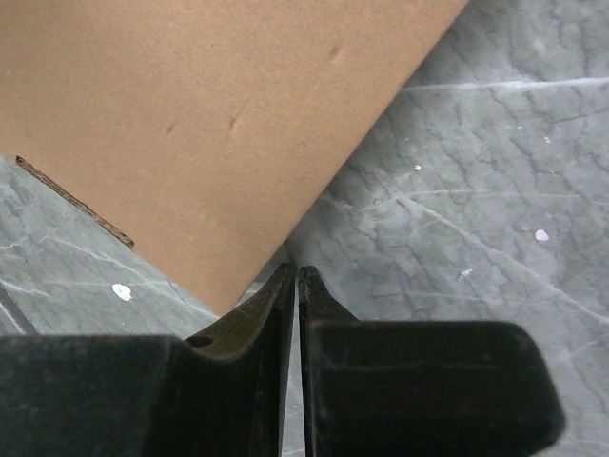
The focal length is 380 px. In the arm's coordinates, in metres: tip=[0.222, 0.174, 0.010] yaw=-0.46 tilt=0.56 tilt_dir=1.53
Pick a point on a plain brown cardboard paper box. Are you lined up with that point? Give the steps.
Plain brown cardboard paper box: at (197, 119)
Going straight down, the gripper lands at: (305, 265)
Offset right in the image ≈ -0.023 m
Offset up in the image ≈ 0.059 m
Image right, in the arm's axes = (cos(yaw), sin(yaw)) = (cos(-0.46), sin(-0.46)) = (0.896, -0.444)
Image up, in the arm's axes = (-sin(yaw), cos(yaw)) = (0.444, 0.896)
Move = offset right · image right + offset up · image up = -0.023 · (0.896, -0.444) + 0.059 · (0.444, 0.896) = (0.006, 0.063) m
Target = tip + move = (0.222, 0.174) + (0.006, 0.063) = (0.228, 0.237) m
Length of the move = √(0.006² + 0.063²) = 0.063 m
Lined up (within 0.02 m)? 0.063 ≥ 0.02, so no
